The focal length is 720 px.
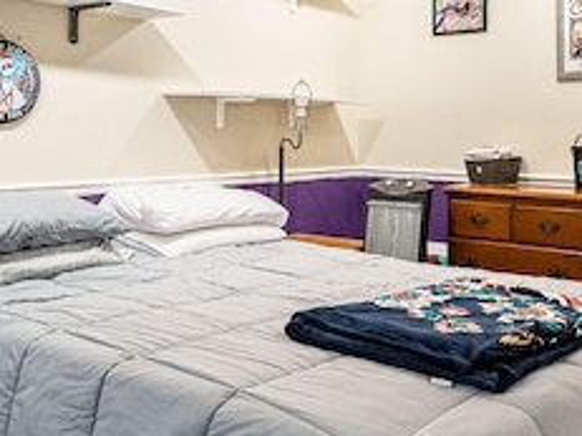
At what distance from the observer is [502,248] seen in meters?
3.72

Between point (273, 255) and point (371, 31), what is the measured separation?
2315 millimetres

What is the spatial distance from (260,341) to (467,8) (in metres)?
3.14

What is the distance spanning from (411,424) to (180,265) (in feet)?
5.46

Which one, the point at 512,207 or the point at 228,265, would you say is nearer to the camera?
the point at 228,265

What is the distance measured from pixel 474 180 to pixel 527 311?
6.86 feet

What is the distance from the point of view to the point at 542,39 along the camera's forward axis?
4039 mm

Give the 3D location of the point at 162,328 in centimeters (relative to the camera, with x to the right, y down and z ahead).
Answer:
(-34, 29, 204)

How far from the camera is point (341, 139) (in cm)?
481

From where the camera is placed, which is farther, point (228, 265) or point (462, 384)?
point (228, 265)

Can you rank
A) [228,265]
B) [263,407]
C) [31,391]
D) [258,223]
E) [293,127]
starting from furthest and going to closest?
[293,127] → [258,223] → [228,265] → [31,391] → [263,407]

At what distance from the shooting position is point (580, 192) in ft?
11.8

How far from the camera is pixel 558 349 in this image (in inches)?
69.8

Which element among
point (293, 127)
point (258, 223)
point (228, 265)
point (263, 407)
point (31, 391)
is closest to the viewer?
point (263, 407)

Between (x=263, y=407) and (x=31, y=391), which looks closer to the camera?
(x=263, y=407)

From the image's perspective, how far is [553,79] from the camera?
403 cm

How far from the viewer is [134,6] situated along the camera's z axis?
3.18m

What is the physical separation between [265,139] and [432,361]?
9.20ft

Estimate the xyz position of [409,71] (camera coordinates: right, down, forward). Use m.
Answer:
(0.80, -0.98, 4.66)

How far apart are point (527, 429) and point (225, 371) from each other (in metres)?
0.66

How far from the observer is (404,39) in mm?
4664

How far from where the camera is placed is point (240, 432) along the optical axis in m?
1.47

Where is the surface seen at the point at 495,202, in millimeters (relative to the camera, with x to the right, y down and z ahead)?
(1081, -89, 3728)
